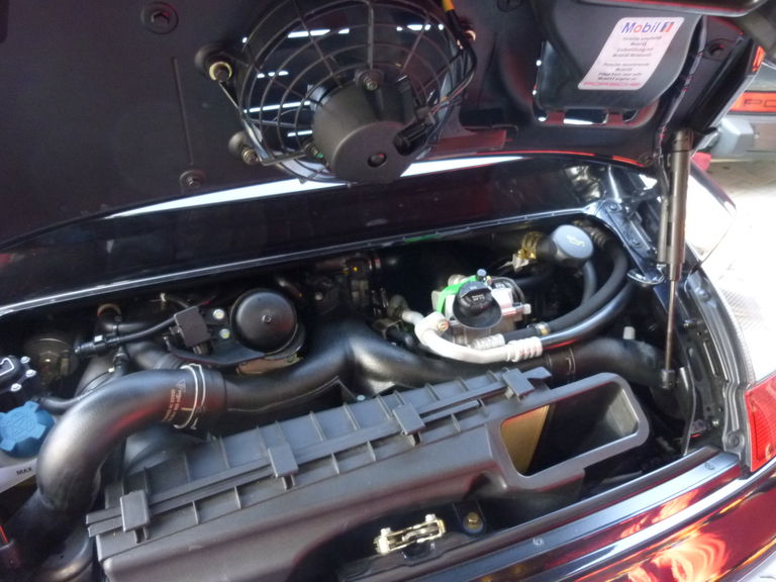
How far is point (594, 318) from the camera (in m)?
0.938
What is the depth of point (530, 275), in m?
1.049
